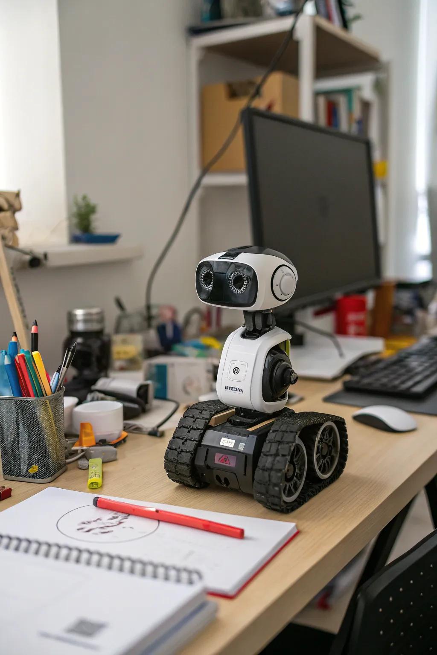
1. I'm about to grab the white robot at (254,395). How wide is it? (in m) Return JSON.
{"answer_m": 0.18}
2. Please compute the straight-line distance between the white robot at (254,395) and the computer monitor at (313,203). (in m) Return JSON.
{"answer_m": 0.63}
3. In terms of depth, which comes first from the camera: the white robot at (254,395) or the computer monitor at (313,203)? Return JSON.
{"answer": "white robot"}
